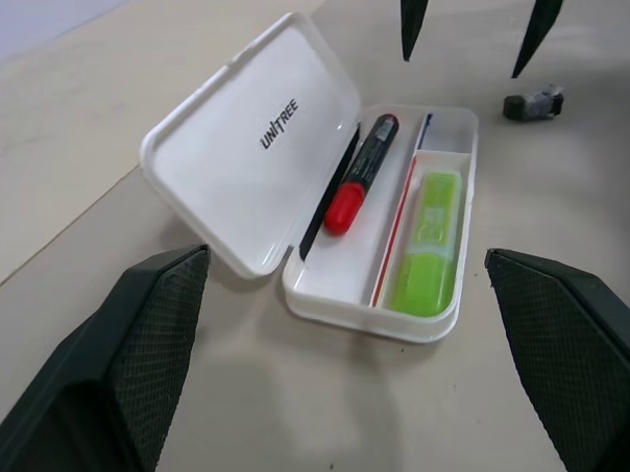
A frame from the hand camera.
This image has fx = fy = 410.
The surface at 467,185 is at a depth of 25 cm.
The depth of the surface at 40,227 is 30 cm.
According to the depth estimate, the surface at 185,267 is 9 cm from the camera.
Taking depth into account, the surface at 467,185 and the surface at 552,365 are 19 cm apart.
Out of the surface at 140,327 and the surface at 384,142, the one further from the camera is the surface at 384,142.
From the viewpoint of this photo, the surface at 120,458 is 7 cm away.
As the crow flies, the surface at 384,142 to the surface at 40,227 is 25 cm.
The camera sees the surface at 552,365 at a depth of 7 cm.
